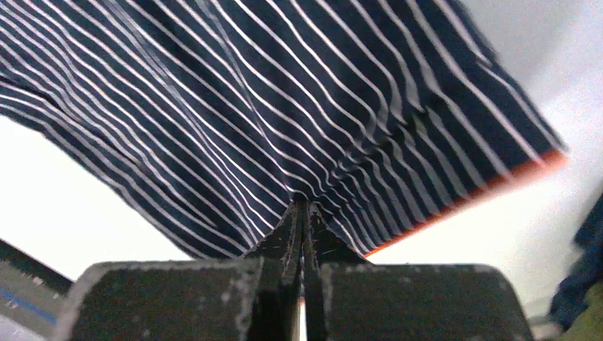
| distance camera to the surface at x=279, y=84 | 12.3 centimeters |
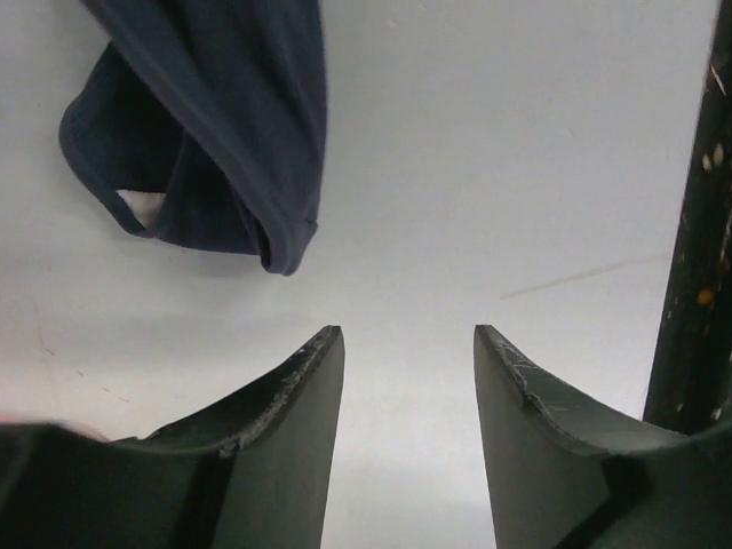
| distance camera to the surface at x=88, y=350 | 27.2 centimeters |
